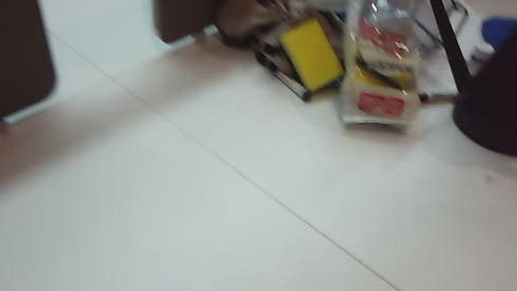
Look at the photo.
Considering only the image's vertical axis, the way the yellow item among clutter at 306,45 lies from the plastic packet at 379,91 is up.
To sit at the horizontal centre of the frame, the plastic packet at 379,91 should move left.
